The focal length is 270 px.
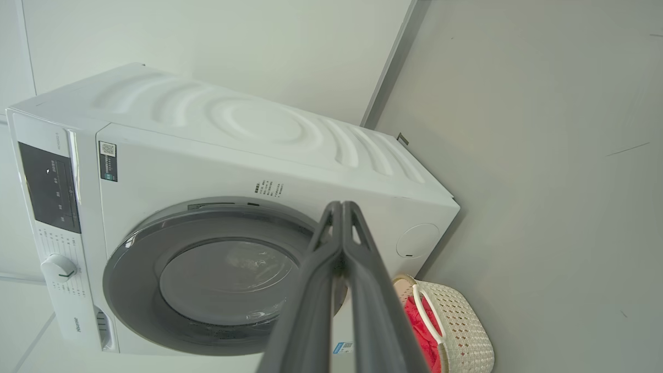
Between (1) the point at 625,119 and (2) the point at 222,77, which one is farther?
(2) the point at 222,77

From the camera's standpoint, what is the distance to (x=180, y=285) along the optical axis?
1.718 ft

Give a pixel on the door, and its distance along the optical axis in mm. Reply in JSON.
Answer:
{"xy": [145, 251], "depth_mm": 436}

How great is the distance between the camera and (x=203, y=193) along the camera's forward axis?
17.50 inches

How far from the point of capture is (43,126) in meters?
0.356

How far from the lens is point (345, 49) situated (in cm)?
99.2

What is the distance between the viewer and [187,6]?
0.857 metres

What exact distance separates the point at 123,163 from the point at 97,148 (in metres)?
0.035

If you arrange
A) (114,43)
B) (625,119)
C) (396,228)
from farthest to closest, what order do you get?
(114,43), (396,228), (625,119)

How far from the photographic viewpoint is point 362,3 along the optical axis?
933 mm

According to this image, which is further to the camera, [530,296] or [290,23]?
[290,23]

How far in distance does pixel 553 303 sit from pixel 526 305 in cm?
4.5

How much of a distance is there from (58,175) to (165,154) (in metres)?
0.166

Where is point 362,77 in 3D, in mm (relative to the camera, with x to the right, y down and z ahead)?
(114, -411, 1051)

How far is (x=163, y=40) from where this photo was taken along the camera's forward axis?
895 millimetres

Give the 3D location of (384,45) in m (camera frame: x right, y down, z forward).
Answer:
(0.189, -0.509, 1.010)

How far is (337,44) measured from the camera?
97.9 cm

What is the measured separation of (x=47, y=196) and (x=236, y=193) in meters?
0.289
